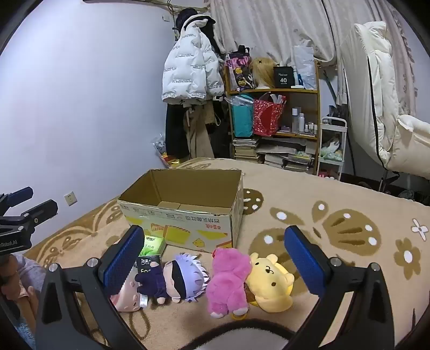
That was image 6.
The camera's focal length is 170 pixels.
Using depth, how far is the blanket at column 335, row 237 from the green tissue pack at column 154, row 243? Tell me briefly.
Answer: Looks like 381 millimetres.
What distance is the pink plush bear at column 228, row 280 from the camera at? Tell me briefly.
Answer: It's about 201 millimetres away.
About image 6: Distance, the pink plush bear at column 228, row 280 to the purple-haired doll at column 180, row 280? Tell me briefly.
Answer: It comes to 72 millimetres.
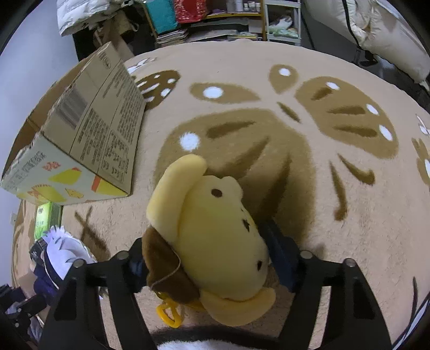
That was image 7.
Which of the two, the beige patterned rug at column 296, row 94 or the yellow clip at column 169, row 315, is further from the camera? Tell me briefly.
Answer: The beige patterned rug is further away.
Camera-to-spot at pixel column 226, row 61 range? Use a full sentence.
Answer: The spot at pixel column 226, row 61 sits about 234 millimetres away.
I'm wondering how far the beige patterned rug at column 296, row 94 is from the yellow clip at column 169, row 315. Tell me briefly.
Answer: It comes to 268 millimetres.
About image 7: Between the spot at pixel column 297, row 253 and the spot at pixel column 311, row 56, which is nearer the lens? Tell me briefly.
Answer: The spot at pixel column 297, row 253, I think.
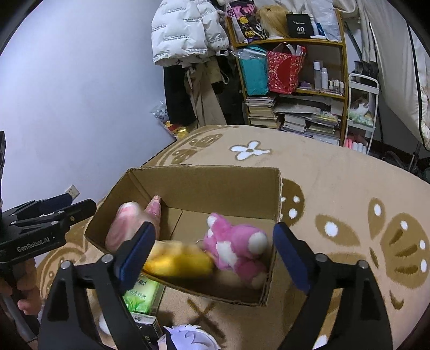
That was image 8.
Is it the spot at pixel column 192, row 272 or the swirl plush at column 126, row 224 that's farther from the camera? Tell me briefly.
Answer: Probably the swirl plush at column 126, row 224.
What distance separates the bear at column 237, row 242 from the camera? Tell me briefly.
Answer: Estimated at 154 millimetres.
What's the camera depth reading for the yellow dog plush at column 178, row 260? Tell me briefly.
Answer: Roughly 163 millimetres.
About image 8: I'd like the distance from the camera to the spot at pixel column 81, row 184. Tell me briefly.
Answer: I'd say 884 millimetres.
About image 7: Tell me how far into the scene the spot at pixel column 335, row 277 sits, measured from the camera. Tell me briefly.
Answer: I'd say 55 millimetres.
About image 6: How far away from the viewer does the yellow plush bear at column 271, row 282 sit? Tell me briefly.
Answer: That's 192 millimetres.
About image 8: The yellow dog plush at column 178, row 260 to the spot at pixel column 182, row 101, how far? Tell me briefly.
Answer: About 1059 millimetres.
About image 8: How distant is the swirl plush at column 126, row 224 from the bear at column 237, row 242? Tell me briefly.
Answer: I'd say 153 millimetres.
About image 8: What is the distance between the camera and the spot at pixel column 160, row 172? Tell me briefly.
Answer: I'd estimate 242 millimetres.
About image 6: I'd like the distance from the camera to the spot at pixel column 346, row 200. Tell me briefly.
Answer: About 363 millimetres.
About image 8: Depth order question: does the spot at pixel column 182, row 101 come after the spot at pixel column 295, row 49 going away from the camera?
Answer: Yes.
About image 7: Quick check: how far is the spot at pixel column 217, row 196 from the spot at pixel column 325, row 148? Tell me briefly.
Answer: My estimate is 122 millimetres.
